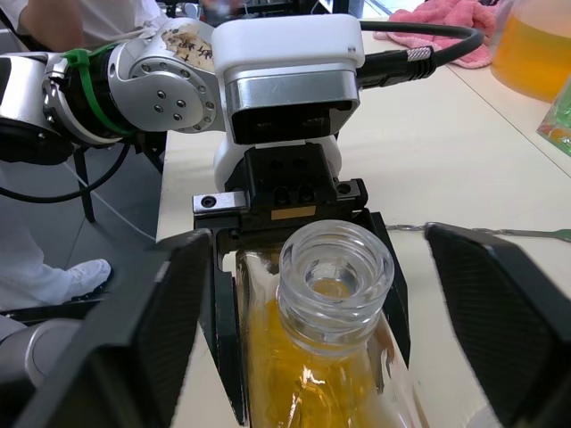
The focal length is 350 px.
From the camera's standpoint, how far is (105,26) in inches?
35.08

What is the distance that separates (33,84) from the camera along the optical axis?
0.24 meters

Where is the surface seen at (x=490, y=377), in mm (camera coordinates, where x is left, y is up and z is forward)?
(-44, -36, 74)

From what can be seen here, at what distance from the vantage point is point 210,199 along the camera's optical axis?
14.7 cm

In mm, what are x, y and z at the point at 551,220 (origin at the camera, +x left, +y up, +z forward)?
(-230, -10, 299)

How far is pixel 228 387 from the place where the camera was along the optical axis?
11.1 cm

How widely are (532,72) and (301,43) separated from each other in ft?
1.51

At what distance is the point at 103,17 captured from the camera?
0.88 m

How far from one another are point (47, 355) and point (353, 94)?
389 millimetres

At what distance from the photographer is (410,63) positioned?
13.4 cm

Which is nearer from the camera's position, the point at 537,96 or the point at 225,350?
the point at 225,350

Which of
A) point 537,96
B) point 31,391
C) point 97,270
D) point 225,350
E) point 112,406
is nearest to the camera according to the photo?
point 112,406

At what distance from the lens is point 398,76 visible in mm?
138

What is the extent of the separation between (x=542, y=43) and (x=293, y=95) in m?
0.46

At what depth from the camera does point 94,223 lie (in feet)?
4.36

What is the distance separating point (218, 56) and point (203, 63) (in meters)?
0.11

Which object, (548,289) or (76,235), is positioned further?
(76,235)

